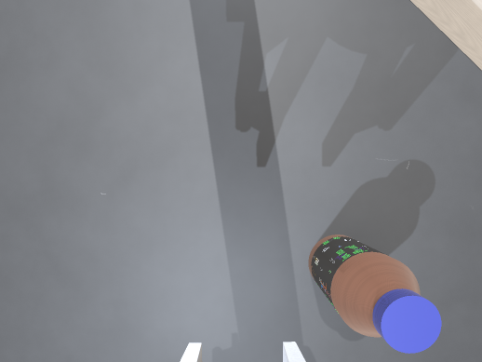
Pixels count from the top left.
Nearest to the fingers out of point (x=64, y=327) and the bottle? Answer: the bottle
Looking at the image, does point (x=300, y=312) sit to the right of the end effector? Answer yes or no. Answer: yes
What's the approach distance from the fingertips to point (x=300, y=312)? [inches] Answer: approximately 7.7 inches
